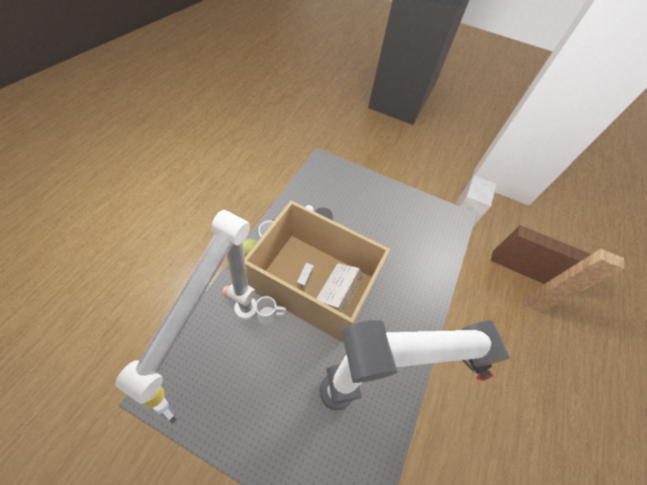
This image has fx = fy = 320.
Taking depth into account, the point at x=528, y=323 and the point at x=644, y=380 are 0.69 meters apart.
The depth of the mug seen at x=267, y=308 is 1.19 meters.
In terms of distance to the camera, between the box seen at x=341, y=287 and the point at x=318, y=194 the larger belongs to the point at x=318, y=194.
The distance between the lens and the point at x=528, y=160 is 2.30 meters.
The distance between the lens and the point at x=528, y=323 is 2.03 meters.
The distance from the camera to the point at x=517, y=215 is 2.51 meters.
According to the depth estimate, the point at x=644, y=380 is 1.91 meters from the camera.
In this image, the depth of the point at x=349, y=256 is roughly 1.26 meters.
